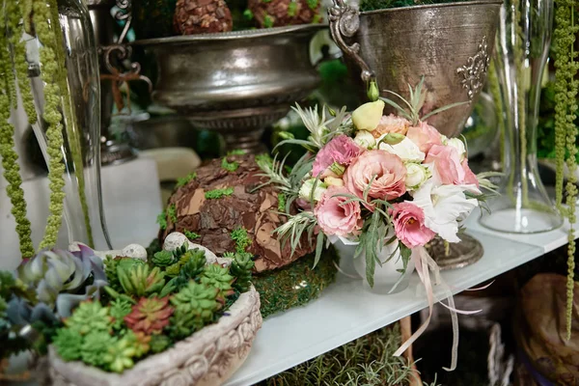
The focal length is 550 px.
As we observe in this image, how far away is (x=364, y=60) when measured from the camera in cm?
81

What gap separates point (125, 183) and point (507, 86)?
72cm

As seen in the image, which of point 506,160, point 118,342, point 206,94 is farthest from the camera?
point 506,160

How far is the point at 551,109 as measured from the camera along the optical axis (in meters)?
1.09

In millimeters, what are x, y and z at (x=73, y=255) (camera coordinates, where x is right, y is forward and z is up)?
(-234, 594, -68)

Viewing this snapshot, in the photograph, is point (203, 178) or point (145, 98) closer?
point (203, 178)

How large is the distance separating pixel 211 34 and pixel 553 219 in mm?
667

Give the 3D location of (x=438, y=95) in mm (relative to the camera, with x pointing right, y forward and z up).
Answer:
(219, 802, 144)

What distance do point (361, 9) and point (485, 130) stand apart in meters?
0.52

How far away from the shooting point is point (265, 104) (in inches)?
36.3

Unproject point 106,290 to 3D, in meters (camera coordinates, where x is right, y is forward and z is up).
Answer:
(-0.19, 0.57, -0.10)

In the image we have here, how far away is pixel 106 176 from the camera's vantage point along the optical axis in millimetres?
1028

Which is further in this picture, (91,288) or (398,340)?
(398,340)

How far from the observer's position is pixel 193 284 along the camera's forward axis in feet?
1.82

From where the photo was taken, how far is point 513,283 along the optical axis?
3.75 feet

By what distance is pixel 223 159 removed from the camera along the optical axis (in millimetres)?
816

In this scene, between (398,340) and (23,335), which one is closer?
(23,335)

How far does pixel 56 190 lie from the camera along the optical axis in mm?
634

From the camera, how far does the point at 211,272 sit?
0.59 m

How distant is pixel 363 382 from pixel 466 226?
1.21 feet

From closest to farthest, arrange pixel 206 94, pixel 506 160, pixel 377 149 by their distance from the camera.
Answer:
pixel 377 149, pixel 206 94, pixel 506 160

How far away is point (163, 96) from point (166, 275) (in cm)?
40

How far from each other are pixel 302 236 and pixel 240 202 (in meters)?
0.10
